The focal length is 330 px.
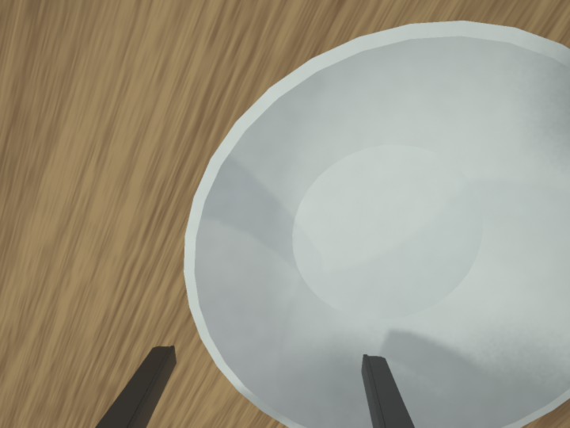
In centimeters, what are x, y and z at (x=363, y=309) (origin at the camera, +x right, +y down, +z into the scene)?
(3.1, 3.8, 13.3)

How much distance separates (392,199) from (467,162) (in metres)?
0.027

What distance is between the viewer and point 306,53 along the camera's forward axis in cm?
10.8

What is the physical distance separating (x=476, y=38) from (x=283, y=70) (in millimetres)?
57

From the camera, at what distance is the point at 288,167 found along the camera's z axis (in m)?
0.107

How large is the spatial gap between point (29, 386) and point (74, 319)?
4.8cm

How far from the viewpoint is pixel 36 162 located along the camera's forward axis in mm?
123

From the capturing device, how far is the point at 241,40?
0.354 feet

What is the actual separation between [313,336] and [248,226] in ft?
0.170

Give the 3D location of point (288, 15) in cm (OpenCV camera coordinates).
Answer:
(0.1, -6.3, 10.5)

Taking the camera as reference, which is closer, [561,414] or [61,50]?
[61,50]

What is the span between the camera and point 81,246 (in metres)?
0.133

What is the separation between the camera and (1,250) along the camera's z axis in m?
0.135

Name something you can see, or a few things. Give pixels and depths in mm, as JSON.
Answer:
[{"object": "bowl", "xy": [395, 231], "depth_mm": 122}]

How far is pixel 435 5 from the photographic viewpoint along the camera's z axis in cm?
10.3

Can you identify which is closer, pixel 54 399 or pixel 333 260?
pixel 333 260

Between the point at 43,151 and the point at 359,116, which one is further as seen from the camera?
the point at 43,151

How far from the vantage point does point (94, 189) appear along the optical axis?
0.412 feet
